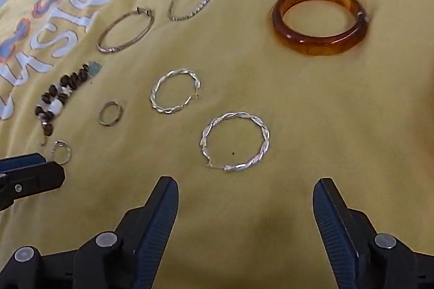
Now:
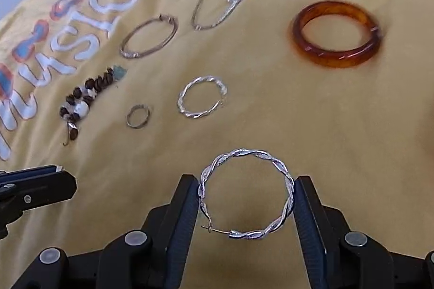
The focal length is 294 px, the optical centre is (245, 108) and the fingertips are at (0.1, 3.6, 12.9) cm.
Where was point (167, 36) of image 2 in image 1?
[144, 28]
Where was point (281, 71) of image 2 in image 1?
[259, 61]
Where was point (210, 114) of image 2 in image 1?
[183, 108]
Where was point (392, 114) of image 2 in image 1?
[380, 104]
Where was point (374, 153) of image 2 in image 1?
[360, 147]
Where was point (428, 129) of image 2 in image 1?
[420, 119]
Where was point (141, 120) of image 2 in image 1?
[113, 117]
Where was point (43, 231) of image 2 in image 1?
[19, 231]
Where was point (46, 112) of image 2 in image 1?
[23, 111]
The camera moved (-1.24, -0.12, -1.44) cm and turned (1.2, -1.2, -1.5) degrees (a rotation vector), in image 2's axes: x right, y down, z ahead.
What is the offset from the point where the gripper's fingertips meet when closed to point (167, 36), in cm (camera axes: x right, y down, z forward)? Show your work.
In image 1: (144, 28)
Lens distortion: too large to triangulate
Depth ~ 28.3 cm
Right of the camera ~ -7.8 cm
Down from the camera ~ -7.3 cm
From the fingertips = (right, down, depth) - fingertips = (-7.8, -7.3, 28.3) - (0.1, 3.6, 12.9) = (-7.9, -10.9, 15.4) cm
If I closed now, would that point be between the fingertips? no
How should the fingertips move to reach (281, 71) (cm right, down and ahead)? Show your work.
In image 1: (259, 61)
Lens distortion: small
Corrected for the turn = (259, 61) rotated by (-1.2, 1.2, 1.5) degrees = (266, 68)
Parallax in x = 266 - 281 = -15 px
Pixels from centre = 266 - 245 = 21 px
Depth = (focal length * move right - pixels from centre * move ahead) / parallax = (294 * (-1.24) - 21 * (-1.44)) / (-15) = (-364.56 - (-30.24)) / (-15) = -334.32 / (-15) = 22.3 cm
Right of the camera = (x - centre x) * depth / focal length = (281 - 245) * 22.3 / 294 = 2.7 cm
Down from the camera = (y - centre y) * depth / focal length = (71 - 108) * 22.3 / 294 = -2.8 cm
From the fingertips = (right, down, depth) - fingertips = (2.7, -2.8, 22.3) - (0.1, 3.6, 12.9) = (2.6, -6.4, 9.4) cm
If I closed now, would that point be between the fingertips? no
